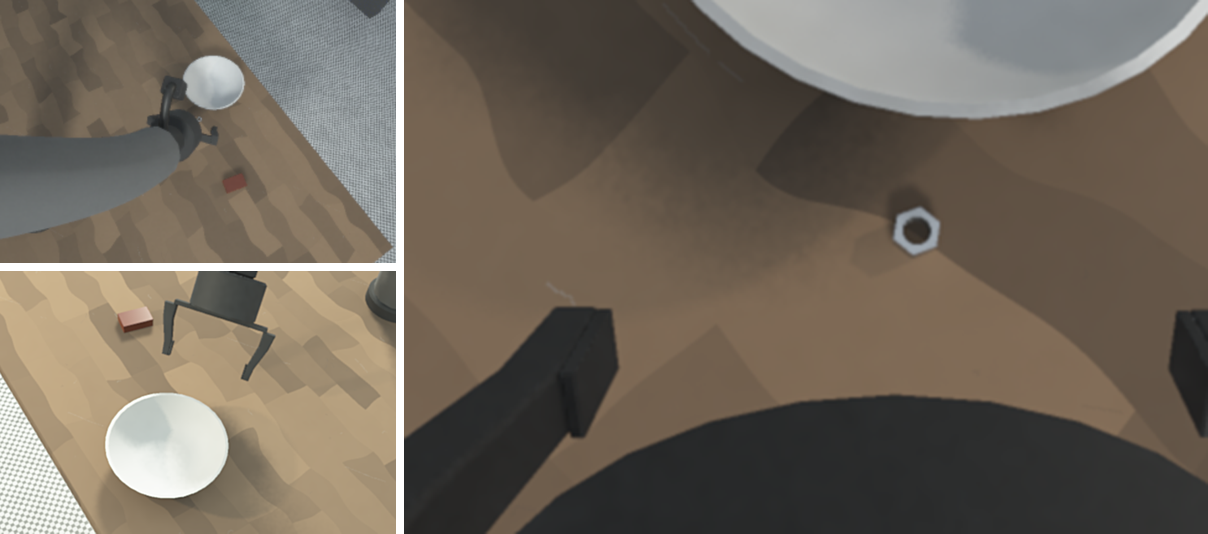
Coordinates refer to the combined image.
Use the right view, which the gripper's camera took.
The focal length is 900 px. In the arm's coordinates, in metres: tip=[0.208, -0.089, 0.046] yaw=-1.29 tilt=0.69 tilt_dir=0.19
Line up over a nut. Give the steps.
Nut: pixel (926, 222)
Going straight down, the gripper lands at: (879, 363)
Gap right in the picture ≈ 0.011 m
Gap up in the picture ≈ 0.031 m
Picture right, in the arm's axes = (cos(yaw), sin(yaw)) = (cos(-1.29), sin(-1.29)) = (0.277, -0.961)
Picture up, in the arm's axes = (-sin(yaw), cos(yaw)) = (0.961, 0.277)
Move = gap right * picture right + gap up * picture up = 0.011 * (0.277, -0.961) + 0.031 * (0.961, 0.277) = (0.033, -0.002) m
Target = tip + move = (0.208, -0.089) + (0.033, -0.002) = (0.241, -0.091) m
Distance to move = sqrt(0.033^2 + (-0.002)^2) = 0.033 m
Lined up before moving (within 0.02 m)? 0.033 >= 0.02, so no
